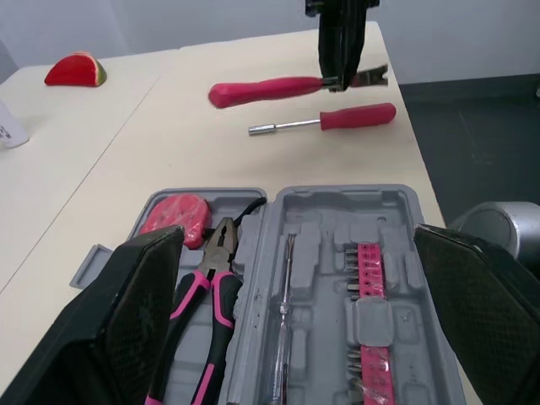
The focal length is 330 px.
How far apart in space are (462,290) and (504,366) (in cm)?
1.7

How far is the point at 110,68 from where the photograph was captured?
2.185 feet

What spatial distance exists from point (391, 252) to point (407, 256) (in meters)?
0.011

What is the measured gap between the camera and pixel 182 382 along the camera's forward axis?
213 millimetres

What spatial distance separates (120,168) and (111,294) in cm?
38.9

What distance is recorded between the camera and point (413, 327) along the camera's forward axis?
0.707 ft

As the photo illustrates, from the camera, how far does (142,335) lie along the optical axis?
0.067 meters

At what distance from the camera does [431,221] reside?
27.7cm

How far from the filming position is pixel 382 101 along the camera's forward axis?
419 mm

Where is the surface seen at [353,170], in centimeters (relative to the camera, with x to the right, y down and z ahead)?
(8.2, -3.4, 33.8)

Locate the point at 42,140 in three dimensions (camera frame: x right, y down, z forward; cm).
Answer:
(-34.6, -9.6, 49.6)

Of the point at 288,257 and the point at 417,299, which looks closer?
the point at 417,299

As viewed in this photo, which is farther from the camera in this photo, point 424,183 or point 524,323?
point 424,183

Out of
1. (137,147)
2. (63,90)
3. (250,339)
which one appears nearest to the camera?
(250,339)

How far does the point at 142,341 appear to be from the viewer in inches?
2.66

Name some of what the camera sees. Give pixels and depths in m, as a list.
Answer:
- pink-handled screwdriver (354, 116): 0.380 m

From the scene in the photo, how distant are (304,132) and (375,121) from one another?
0.083 meters

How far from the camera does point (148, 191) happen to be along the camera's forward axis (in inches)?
14.46
